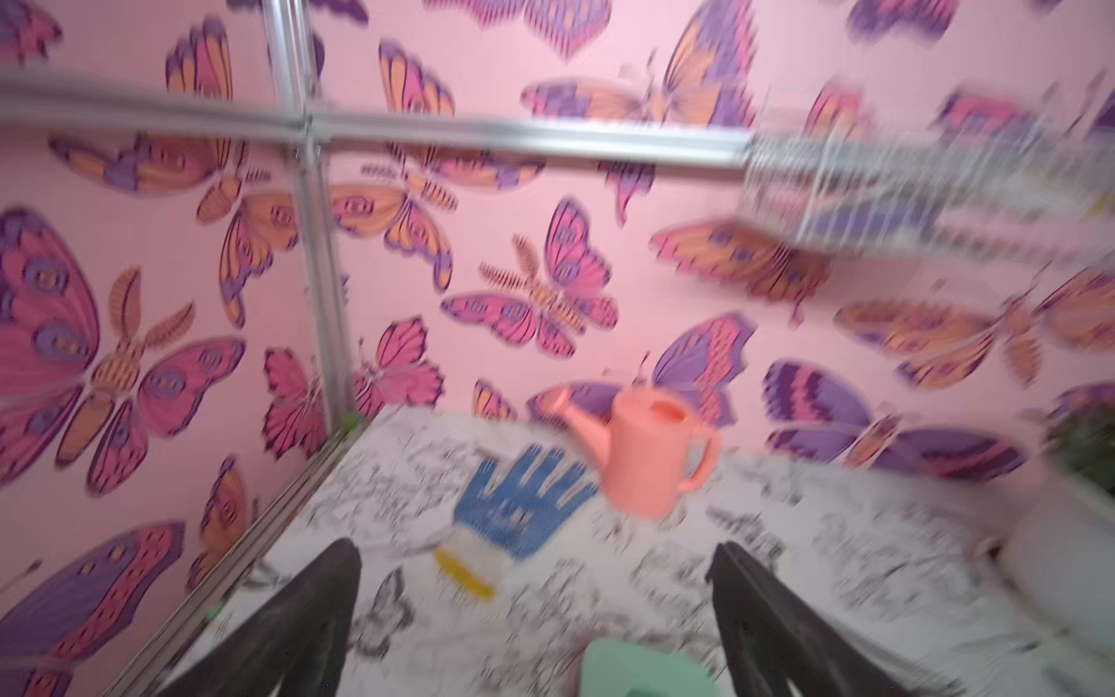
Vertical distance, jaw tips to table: 28.0 centimeters
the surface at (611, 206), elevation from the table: 31.5 centimeters
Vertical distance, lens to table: 36.5 centimeters
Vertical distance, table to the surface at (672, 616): 0.0 centimeters
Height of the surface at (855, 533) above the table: 0.0 centimeters
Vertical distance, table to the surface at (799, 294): 23.3 centimeters
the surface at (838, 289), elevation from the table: 24.4 centimeters
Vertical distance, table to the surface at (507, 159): 35.8 centimeters
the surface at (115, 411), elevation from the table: 16.3 centimeters
